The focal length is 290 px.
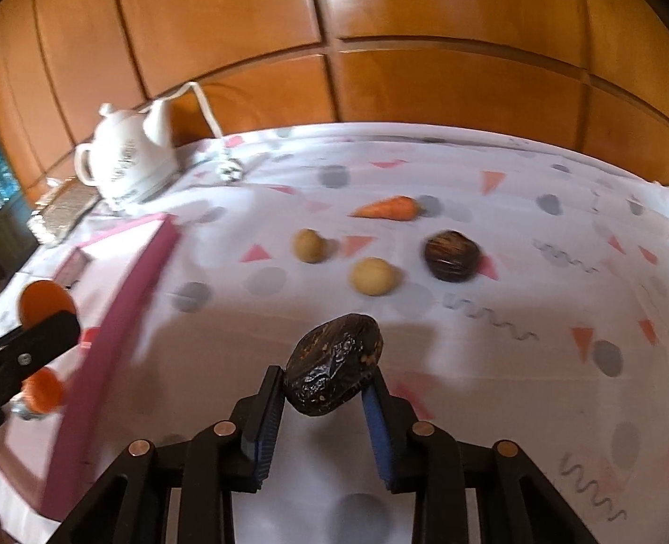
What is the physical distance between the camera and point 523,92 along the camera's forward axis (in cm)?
28.4

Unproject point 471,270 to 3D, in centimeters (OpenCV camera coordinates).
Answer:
(9.2, -0.2, 18.0)

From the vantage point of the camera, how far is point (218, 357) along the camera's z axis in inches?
6.40

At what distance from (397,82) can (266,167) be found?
0.222 meters

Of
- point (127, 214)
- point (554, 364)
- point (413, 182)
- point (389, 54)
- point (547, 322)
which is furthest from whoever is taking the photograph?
point (127, 214)

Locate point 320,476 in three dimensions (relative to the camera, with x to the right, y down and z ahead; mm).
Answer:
(-5, 93, 109)

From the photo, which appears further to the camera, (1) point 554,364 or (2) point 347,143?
(2) point 347,143

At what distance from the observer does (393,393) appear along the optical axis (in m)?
0.138

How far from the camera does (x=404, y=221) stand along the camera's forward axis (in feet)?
0.809

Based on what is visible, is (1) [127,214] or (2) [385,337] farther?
(1) [127,214]

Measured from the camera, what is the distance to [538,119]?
299 mm

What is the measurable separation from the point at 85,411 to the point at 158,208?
28.9 centimetres

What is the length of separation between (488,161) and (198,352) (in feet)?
1.196

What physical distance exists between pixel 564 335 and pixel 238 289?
0.769ft

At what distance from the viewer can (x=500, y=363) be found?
141 mm

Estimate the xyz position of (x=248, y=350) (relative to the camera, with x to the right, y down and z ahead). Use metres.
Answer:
(-0.052, 0.047, 0.166)

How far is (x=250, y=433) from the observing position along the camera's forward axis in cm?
7.1

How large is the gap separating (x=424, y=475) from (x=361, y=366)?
4.6 centimetres

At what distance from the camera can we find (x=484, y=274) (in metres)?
0.193

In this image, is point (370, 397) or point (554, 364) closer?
point (370, 397)

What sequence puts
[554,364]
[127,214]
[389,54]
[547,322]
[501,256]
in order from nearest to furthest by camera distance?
[554,364] < [547,322] < [501,256] < [389,54] < [127,214]

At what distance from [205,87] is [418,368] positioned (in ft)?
1.714

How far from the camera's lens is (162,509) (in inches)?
1.87
